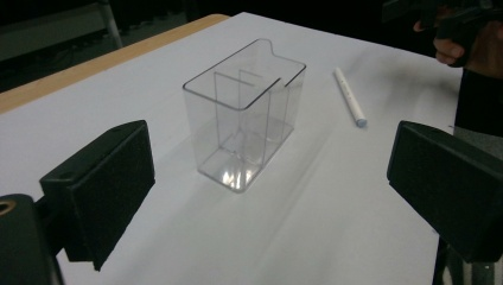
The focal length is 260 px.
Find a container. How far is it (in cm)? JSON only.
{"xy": [243, 95], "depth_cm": 27.1}
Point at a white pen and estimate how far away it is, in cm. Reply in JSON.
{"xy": [361, 120], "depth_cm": 33.5}
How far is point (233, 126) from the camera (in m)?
0.206
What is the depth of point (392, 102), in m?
0.384
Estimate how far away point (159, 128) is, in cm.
33.2
